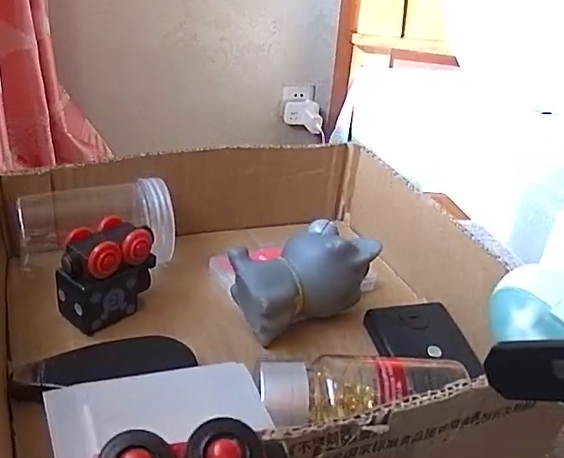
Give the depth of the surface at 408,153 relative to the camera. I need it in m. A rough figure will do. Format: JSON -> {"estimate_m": 1.24}
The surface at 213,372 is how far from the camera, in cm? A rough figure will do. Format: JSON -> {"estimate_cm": 25}
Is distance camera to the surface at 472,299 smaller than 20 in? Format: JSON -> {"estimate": true}
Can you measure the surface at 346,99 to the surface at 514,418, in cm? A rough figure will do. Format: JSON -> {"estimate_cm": 126}
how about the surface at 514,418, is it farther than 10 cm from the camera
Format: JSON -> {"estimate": true}
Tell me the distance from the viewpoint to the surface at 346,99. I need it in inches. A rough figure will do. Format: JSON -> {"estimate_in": 57}
